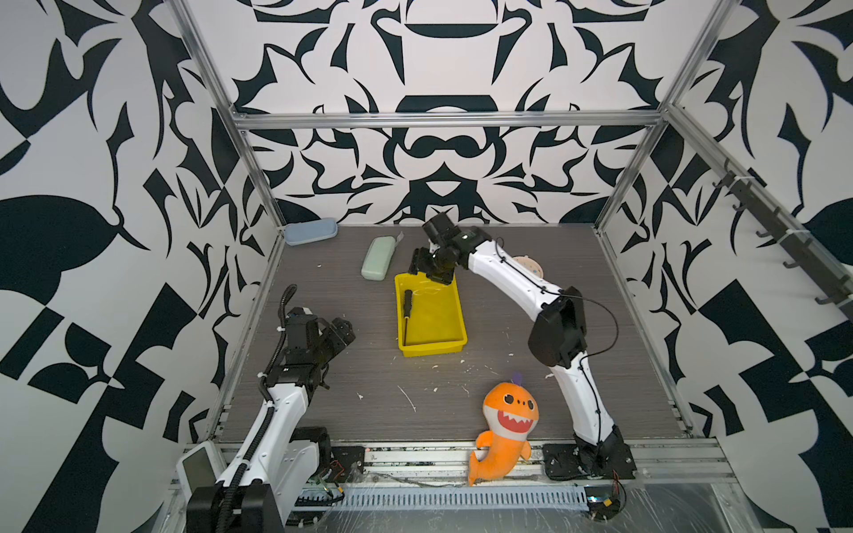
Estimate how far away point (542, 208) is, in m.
1.24
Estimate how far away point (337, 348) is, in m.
0.77
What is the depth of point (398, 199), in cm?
119.6
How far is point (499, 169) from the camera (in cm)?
111.1
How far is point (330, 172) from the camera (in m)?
1.11
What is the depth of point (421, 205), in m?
1.22
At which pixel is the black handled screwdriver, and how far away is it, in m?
(408, 292), 1.028 m
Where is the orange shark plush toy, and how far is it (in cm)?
(509, 407), 75.2 cm
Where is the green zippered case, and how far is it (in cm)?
(377, 262), 108.5 cm
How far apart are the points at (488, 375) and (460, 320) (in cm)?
15.9
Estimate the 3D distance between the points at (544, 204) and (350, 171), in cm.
69.0
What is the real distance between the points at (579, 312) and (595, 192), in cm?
74.5
